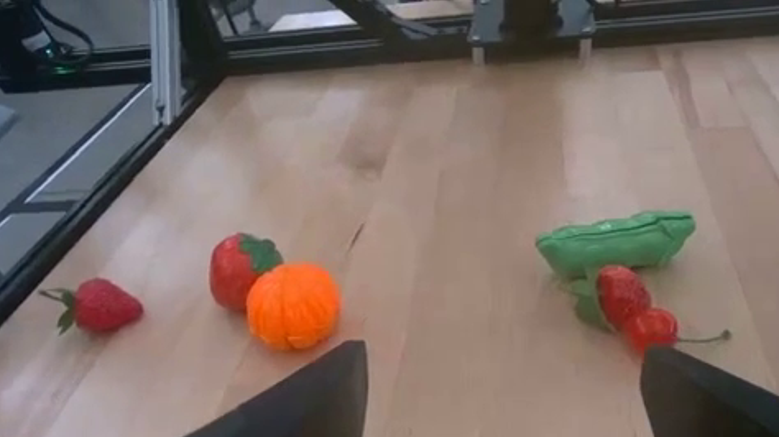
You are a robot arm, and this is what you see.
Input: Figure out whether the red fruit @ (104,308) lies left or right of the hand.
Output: left
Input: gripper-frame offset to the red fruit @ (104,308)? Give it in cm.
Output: left: 23.2, down: 7.1, forward: 20.8
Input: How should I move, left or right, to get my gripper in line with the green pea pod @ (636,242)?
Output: right
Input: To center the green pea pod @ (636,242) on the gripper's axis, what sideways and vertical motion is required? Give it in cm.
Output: right: 9.1, down: 2.7
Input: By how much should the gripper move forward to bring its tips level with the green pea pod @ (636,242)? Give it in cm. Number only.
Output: 20.1
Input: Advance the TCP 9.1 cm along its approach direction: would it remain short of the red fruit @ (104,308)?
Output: Yes.
